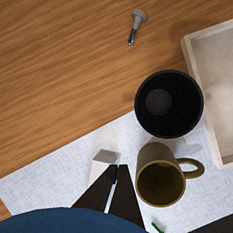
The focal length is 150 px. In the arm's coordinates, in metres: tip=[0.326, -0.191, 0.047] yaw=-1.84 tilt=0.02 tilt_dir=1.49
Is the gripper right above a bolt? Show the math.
Bolt: at (156, 227)
Spot straight below the gripper: (129, 136)
Gap right in the image ~ 0.048 m
Gap up in the image ~ -0.180 m
Image right, in the arm's axes = (cos(yaw), sin(yaw)) = (cos(-1.84), sin(-1.84)) = (-0.266, -0.964)
Image up, in the arm's axes = (-sin(yaw), cos(yaw)) = (0.964, -0.266)
Move = gap right * image right + gap up * image up = 0.048 * (-0.266, -0.964) + (-0.180) * (0.964, -0.266) = (-0.186, 0.002) m
Goal = tip + move = (0.326, -0.191) + (-0.186, 0.002) = (0.140, -0.189) m
Length of the move = sqrt((-0.186)**2 + 0.002**2) = 0.186 m
Lined up (within 0.02 m)? 0.186 >= 0.02, so no
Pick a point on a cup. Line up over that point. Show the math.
Cup: at (169, 104)
Spot straight below the gripper: (129, 136)
Gap right in the image ~ 0.070 m
Gap up in the image ~ 0.058 m
Image right, in the arm's axes = (cos(yaw), sin(yaw)) = (cos(-1.84), sin(-1.84)) = (-0.266, -0.964)
Image up, in the arm's axes = (-sin(yaw), cos(yaw)) = (0.964, -0.266)
Move = gap right * image right + gap up * image up = 0.070 * (-0.266, -0.964) + 0.058 * (0.964, -0.266) = (0.037, -0.083) m
Goal = tip + move = (0.326, -0.191) + (0.037, -0.083) = (0.363, -0.274) m
Length of the move = sqrt(0.037**2 + (-0.083)**2) = 0.091 m
Already lined up (within 0.02 m)? 0.091 >= 0.02, so no
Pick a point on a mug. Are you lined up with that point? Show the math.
Mug: at (162, 176)
Spot straight below the gripper: (129, 136)
Gap right in the image ~ 0.059 m
Gap up in the image ~ -0.073 m
Image right, in the arm's axes = (cos(yaw), sin(yaw)) = (cos(-1.84), sin(-1.84)) = (-0.266, -0.964)
Image up, in the arm's axes = (-sin(yaw), cos(yaw)) = (0.964, -0.266)
Move = gap right * image right + gap up * image up = 0.059 * (-0.266, -0.964) + (-0.073) * (0.964, -0.266) = (-0.086, -0.037) m
Goal = tip + move = (0.326, -0.191) + (-0.086, -0.037) = (0.240, -0.228) m
Length of the move = sqrt((-0.086)**2 + (-0.037)**2) = 0.094 m
Lined up (within 0.02 m)? 0.094 >= 0.02, so no
